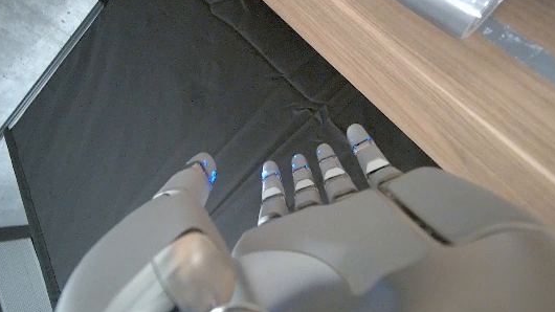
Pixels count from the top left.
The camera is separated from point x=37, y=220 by 65 centimetres.
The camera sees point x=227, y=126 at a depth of 54 centimetres.
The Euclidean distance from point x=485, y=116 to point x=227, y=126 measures 45 centimetres.
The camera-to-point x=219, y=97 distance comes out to 56 centimetres.
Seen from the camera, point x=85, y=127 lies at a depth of 67 centimetres.
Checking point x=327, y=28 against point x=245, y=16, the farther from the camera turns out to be point x=245, y=16.
